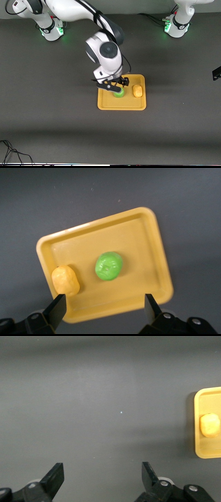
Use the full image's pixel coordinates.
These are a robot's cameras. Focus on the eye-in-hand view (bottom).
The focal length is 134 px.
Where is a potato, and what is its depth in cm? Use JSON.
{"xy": [209, 425], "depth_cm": 47.5}
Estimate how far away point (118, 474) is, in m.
0.57
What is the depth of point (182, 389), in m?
0.50
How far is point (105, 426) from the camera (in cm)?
53.9
